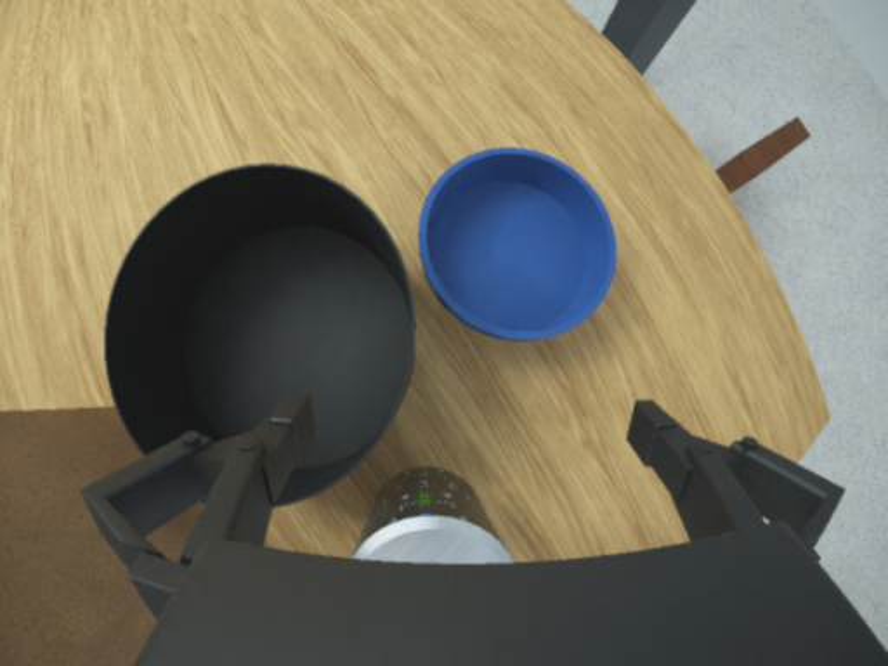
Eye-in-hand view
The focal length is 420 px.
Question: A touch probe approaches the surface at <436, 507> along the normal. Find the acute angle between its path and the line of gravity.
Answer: 90°

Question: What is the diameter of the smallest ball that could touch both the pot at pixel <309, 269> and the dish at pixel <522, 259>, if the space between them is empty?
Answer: 1.4 cm

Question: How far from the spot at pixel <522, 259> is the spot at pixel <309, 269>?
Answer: 14.5 cm

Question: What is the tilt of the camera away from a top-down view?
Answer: 7°

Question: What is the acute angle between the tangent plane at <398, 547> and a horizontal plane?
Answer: 1°

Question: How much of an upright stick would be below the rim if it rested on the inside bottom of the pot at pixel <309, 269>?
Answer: 8.8 cm

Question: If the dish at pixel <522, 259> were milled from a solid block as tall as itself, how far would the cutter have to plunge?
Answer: 3.2 cm

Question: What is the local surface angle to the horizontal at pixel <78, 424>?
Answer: 90°

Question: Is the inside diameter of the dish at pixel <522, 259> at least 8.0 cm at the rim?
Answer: Yes

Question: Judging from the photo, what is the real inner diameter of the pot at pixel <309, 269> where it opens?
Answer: 16.7 cm

